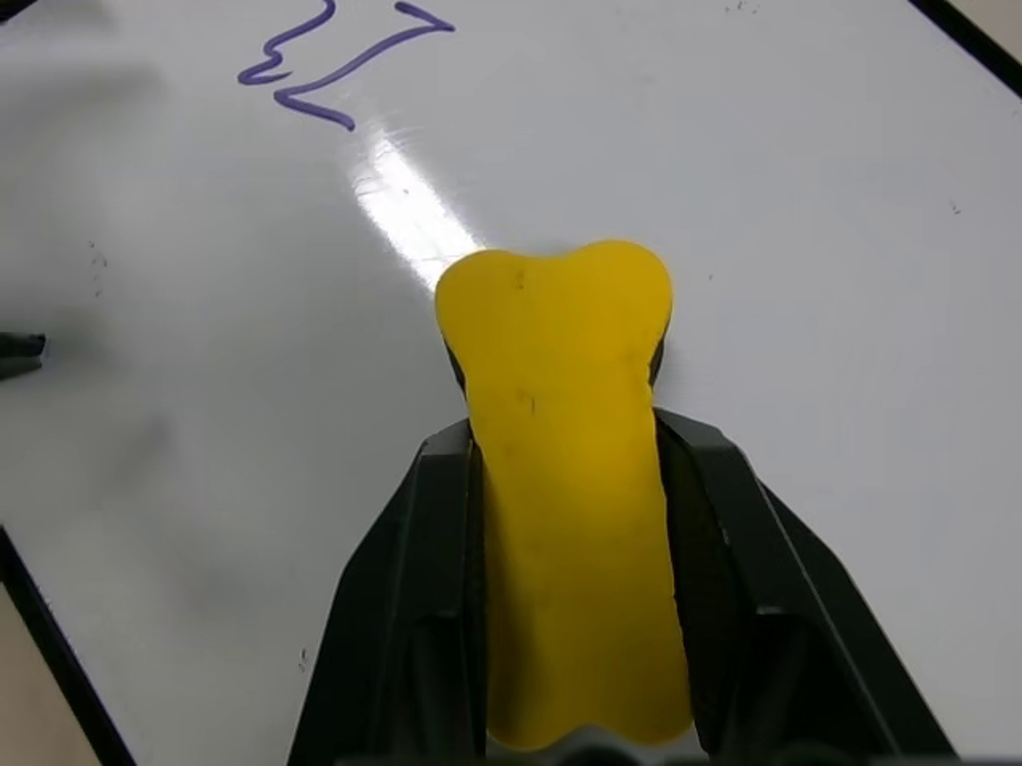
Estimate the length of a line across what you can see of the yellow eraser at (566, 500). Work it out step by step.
Actual size: about 6.5 cm
Edges: (551, 256), (580, 726)
Size in the image = sqrt((580 - 551)^2 + (726 - 256)^2) = 471 px
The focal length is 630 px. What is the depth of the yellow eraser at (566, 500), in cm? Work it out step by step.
Distance from the camera = focal length * actual size / size in the image = 630 * 6.5 / 471 = 8.7 cm
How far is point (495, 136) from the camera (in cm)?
12.8
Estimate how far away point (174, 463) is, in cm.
11.7
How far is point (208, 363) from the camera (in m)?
0.121
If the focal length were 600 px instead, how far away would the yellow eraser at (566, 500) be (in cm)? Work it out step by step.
Distance from the camera = focal length * actual size / size in the image = 600 * 6.5 / 471 = 8.3 cm
